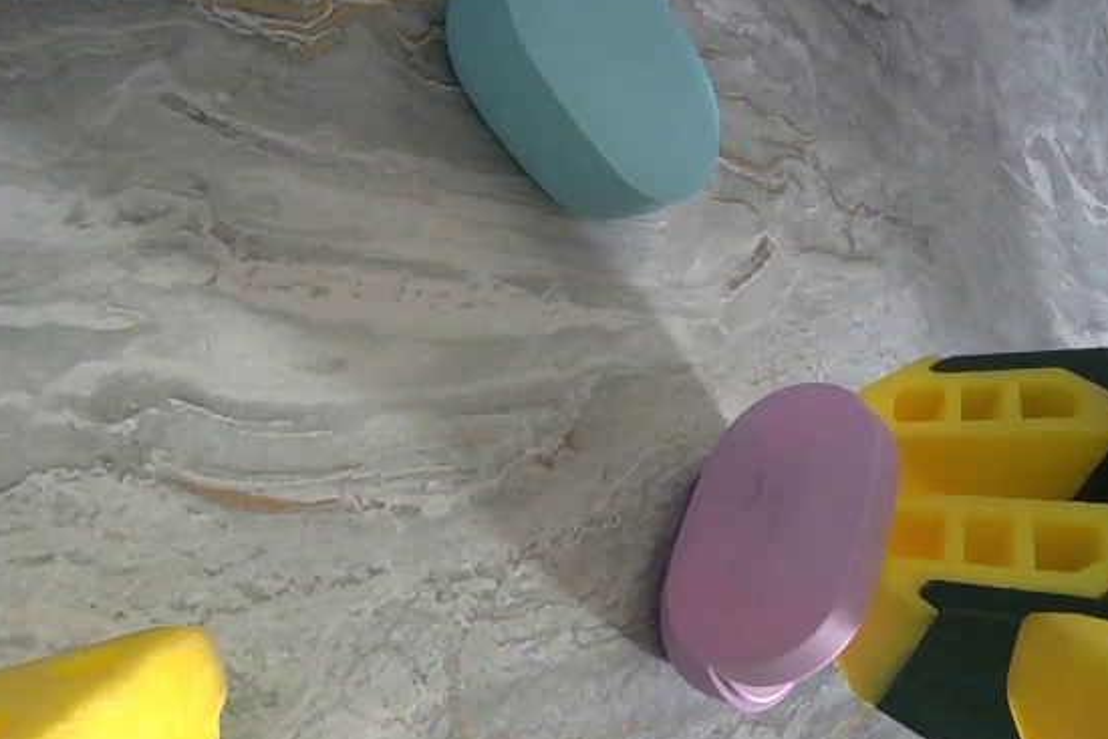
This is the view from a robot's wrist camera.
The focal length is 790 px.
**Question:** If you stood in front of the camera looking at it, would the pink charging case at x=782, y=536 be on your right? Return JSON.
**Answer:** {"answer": "no"}

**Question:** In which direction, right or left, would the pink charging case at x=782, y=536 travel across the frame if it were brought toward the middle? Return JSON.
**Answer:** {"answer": "left"}

